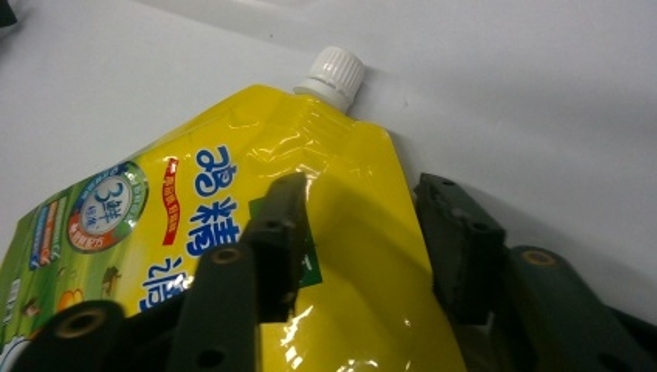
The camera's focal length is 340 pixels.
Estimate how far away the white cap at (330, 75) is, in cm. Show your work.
Actual span ≈ 2.1 cm
Edges: (312, 67), (358, 88)
Span in the image = √((358 - 312)² + (88 - 67)²) = 51 px
Depth = focal length · actual span / span in the image = 340 · 2.1 / 51 = 14.0 cm
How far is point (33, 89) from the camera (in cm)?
25.7
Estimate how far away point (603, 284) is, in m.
0.09
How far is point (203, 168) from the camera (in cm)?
11.7
